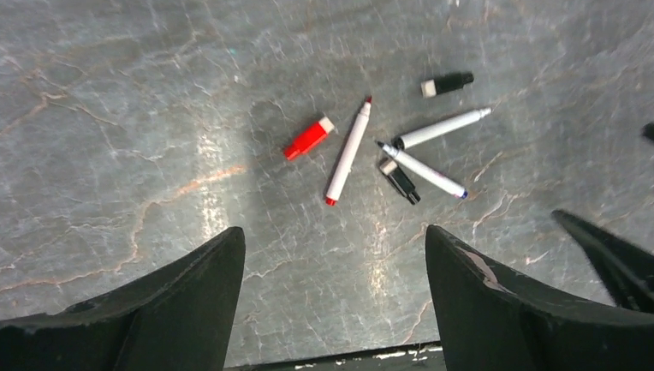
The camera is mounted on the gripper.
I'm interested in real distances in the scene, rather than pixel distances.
Distance (the spot at <548, 22>, the spot at <527, 207>) = 0.153 m
the spot at <527, 207> distance from lens = 0.319 m
the spot at <524, 258> camera distance = 0.328 m
depth of the spot at <454, 59> = 0.284 m
